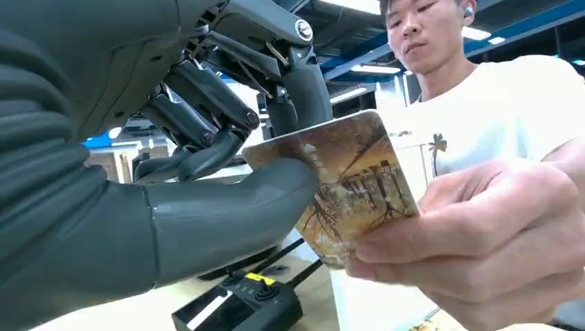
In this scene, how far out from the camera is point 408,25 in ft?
1.859

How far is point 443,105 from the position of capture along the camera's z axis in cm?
63.8

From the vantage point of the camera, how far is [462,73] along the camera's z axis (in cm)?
62.0

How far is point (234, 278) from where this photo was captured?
515 mm

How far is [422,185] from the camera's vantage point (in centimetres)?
46.2

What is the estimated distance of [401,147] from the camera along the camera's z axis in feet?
1.396

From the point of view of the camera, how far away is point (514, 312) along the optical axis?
12.4 cm

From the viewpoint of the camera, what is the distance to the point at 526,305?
124mm
